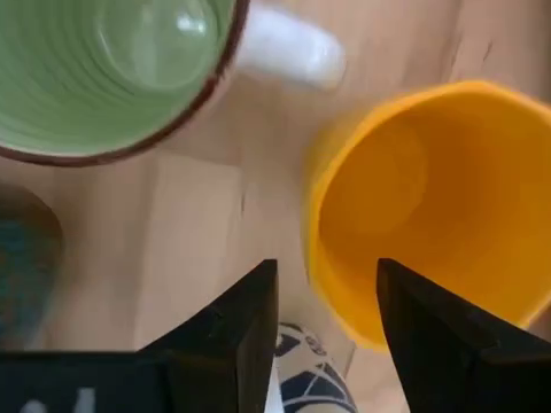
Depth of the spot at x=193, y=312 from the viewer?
about 218 mm

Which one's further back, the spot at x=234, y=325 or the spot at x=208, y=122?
the spot at x=208, y=122

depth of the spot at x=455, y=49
about 180 mm

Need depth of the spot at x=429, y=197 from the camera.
about 189 mm

